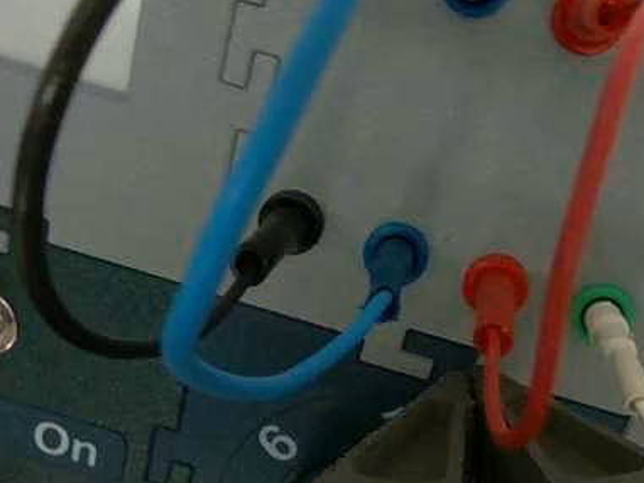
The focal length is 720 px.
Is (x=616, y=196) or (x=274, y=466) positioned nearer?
(x=616, y=196)

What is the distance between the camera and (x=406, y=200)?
0.483 ft

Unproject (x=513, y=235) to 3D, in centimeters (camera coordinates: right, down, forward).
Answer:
(3.9, -0.1, 14.4)

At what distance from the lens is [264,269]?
0.127m

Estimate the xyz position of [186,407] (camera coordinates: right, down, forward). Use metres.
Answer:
(-0.031, 0.039, 0.172)

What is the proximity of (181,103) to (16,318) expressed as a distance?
0.065 metres

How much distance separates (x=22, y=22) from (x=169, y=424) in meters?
0.092

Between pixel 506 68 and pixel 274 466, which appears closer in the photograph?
pixel 506 68

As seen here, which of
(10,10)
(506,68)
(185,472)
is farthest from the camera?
(185,472)

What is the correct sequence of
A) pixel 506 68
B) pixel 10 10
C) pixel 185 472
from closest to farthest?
pixel 506 68 → pixel 10 10 → pixel 185 472

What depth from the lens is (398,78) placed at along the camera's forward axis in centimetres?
14.1

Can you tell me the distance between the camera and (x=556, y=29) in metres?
0.130

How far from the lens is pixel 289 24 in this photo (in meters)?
0.143

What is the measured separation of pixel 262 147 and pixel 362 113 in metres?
0.096

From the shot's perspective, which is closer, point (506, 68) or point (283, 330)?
point (506, 68)

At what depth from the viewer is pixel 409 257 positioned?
146mm

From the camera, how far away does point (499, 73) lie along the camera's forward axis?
0.137 metres

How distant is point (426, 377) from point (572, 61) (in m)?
0.073

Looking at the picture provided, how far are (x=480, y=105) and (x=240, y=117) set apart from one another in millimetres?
48

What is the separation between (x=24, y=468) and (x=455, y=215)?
0.408 ft

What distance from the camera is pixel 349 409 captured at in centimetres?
16.3

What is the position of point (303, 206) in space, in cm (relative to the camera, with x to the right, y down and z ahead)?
(-0.3, -0.7, 15.0)

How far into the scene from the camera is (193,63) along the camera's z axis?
150 millimetres
